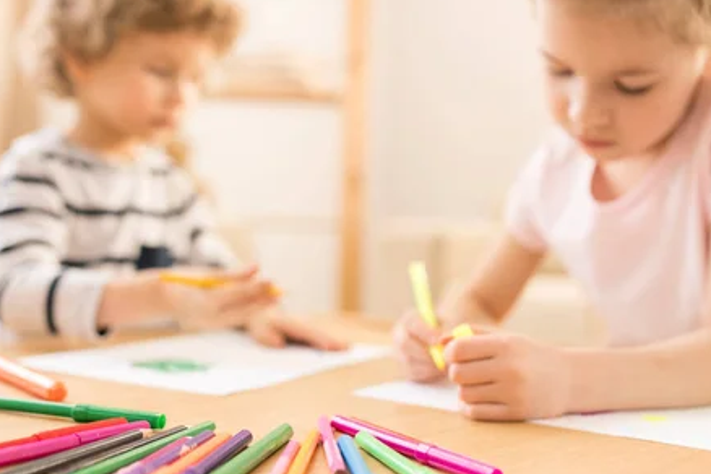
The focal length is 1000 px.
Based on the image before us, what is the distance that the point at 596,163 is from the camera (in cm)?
104

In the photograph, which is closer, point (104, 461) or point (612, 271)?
point (104, 461)

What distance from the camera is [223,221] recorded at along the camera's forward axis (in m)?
2.34

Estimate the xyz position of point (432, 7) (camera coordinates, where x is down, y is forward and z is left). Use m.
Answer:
(-0.83, 3.59, -0.28)

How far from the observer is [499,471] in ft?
1.67

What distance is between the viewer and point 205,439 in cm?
55

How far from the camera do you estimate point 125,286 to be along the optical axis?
1039 mm

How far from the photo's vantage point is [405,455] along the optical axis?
0.56 m

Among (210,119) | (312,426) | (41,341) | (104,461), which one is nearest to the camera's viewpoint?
(104,461)

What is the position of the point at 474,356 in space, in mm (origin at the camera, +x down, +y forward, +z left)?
(82, 692, -82)

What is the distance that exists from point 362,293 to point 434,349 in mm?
2619

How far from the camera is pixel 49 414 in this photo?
646 mm

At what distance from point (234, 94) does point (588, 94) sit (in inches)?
92.2

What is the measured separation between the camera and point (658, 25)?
799mm

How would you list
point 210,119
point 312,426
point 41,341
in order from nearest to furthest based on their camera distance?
point 312,426 < point 41,341 < point 210,119

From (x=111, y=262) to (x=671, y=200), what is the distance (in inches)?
30.8

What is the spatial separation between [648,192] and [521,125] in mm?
2569

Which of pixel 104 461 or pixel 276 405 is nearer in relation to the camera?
pixel 104 461

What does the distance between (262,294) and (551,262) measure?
6.02 feet

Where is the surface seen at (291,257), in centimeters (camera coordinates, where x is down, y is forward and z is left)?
(7, 346, 22)

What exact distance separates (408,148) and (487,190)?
33cm

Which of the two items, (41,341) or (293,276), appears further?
(293,276)

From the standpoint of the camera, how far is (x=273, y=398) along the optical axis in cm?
73
